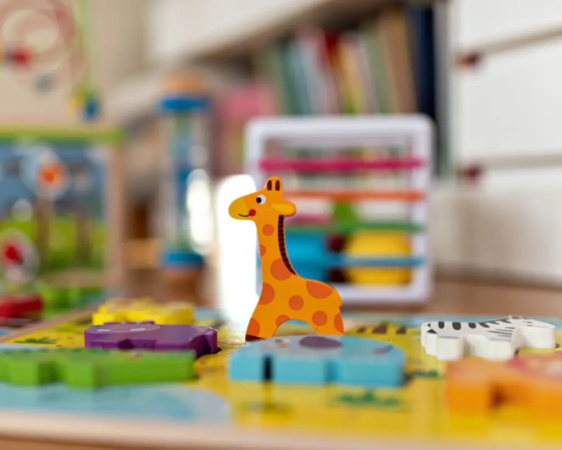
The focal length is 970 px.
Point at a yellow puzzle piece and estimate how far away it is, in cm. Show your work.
Pixel: (144, 311)
Edge pixels: (94, 312), (192, 312)
Span in the image = 192 - 94 = 98 px
Physical span ≈ 5.4 cm
Depth = focal length × physical span / span in the image = 970 × 5.4 / 98 = 53.4 cm
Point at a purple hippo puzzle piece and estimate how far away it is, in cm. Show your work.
Pixel: (152, 337)
Edge pixels: (84, 334), (216, 340)
Span in the image = √((216 - 84)² + (340 - 334)²) = 132 px
Physical span ≈ 6.2 cm
Depth = focal length × physical span / span in the image = 970 × 6.2 / 132 = 45.6 cm
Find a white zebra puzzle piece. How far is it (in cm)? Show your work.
Pixel: (485, 338)
Edge pixels: (421, 341), (555, 333)
Span in the image = √((555 - 421)² + (341 - 333)²) = 134 px
Physical span ≈ 6.2 cm
Depth = focal length × physical span / span in the image = 970 × 6.2 / 134 = 44.9 cm
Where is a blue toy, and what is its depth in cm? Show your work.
Pixel: (319, 362)
Edge pixels: (230, 360), (403, 362)
Span in the image = √((403 - 230)² + (362 - 360)²) = 173 px
Physical span ≈ 7.4 cm
Depth = focal length × physical span / span in the image = 970 × 7.4 / 173 = 41.5 cm
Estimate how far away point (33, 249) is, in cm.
79.6
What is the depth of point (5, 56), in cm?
103.6
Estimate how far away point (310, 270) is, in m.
0.670
